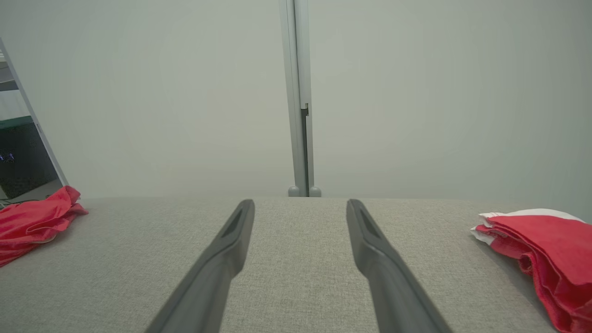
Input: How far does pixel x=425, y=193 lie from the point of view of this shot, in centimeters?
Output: 68.0 cm
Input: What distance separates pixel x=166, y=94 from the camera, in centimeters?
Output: 68.9 cm
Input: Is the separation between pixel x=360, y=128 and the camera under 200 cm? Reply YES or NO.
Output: YES
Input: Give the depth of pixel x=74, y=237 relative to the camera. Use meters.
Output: 0.334 m
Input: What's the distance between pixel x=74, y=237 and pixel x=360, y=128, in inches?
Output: 25.4 in
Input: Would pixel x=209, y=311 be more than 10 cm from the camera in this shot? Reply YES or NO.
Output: NO
